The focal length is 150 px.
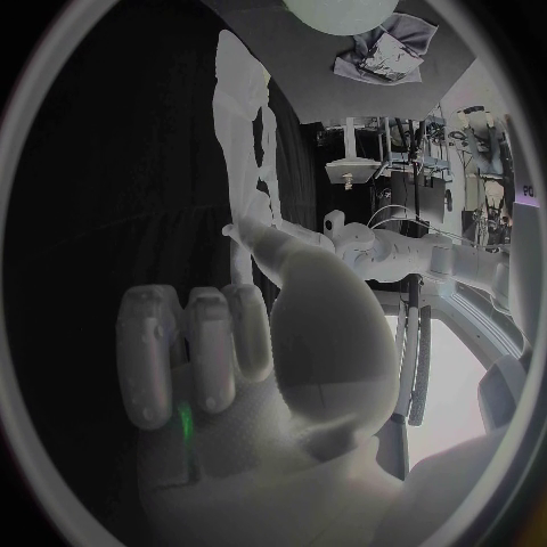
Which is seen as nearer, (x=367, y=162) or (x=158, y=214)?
(x=158, y=214)

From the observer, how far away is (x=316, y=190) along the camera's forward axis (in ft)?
8.145

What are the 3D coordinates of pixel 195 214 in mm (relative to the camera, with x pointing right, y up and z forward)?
(-259, 163, 485)

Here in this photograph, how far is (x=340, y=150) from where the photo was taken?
2127mm

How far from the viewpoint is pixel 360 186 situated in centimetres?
208.2

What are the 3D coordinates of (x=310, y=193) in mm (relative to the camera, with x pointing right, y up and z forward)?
(594, 927, 2061)

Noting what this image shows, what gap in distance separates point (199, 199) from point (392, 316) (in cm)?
245.7

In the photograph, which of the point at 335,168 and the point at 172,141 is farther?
the point at 335,168

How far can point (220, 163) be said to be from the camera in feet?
1.819

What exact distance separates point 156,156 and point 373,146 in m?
2.752

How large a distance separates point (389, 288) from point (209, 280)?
284.2 centimetres

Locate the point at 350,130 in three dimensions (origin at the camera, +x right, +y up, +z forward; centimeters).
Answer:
(80.6, 114.0, 115.2)

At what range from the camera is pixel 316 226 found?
2.525m

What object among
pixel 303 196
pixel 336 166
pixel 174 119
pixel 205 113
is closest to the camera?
pixel 174 119

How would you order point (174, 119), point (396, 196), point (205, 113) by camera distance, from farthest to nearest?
point (396, 196), point (205, 113), point (174, 119)

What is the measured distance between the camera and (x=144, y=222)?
32.2cm

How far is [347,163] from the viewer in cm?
125.0

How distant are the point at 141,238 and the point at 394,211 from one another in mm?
1690

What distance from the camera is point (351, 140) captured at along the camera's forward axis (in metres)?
1.183

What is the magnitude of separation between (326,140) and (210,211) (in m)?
2.523

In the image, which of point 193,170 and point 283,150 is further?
point 283,150

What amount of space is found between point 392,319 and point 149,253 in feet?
8.227

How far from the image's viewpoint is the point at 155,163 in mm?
319
